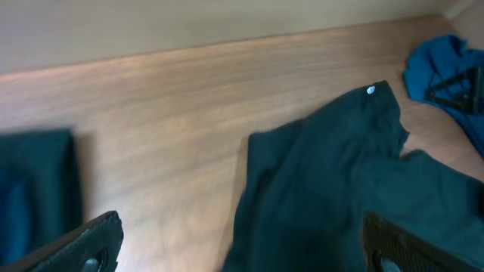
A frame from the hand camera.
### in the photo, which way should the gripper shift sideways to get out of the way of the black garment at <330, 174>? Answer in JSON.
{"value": "left"}

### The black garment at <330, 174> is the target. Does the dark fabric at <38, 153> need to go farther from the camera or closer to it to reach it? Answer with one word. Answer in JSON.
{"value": "farther"}

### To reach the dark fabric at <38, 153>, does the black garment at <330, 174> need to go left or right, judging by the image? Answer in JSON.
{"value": "left"}

